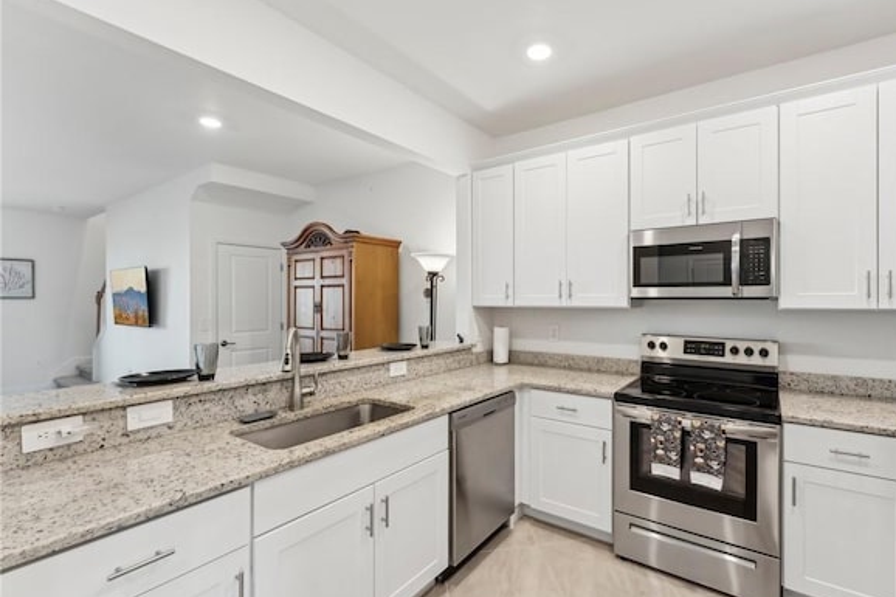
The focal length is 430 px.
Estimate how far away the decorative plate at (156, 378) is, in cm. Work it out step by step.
Endpoints: (117, 382), (195, 374)
Physical size ≈ 31.9 cm
Apparent size = sqrt((195 - 117)^2 + (382 - 374)^2) = 78 px
Distance = focal length * physical size / apparent size = 430 * 31.9 / 78 = 175.9 cm
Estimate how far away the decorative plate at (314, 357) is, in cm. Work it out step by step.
Endpoints: (299, 356), (333, 356)
Physical size ≈ 19.2 cm
Apparent size = 333 - 299 = 34 px
Distance = focal length * physical size / apparent size = 430 * 19.2 / 34 = 242.8 cm
